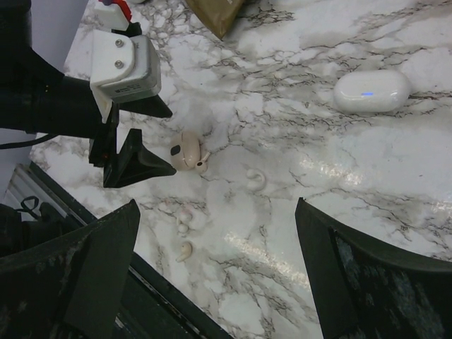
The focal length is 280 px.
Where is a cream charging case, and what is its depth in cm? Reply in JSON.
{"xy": [369, 91], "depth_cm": 25.9}
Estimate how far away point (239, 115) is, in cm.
36.1
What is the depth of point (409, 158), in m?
0.253
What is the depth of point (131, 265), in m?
0.419
